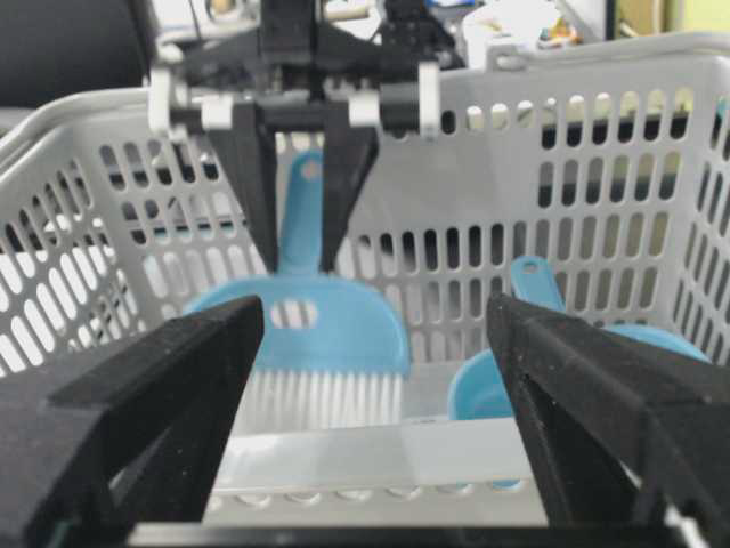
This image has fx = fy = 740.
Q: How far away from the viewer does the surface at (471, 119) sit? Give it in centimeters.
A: 37.3 centimetres
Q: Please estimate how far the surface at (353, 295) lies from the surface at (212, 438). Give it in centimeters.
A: 18.1 centimetres
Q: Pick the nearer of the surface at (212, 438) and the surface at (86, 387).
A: the surface at (86, 387)
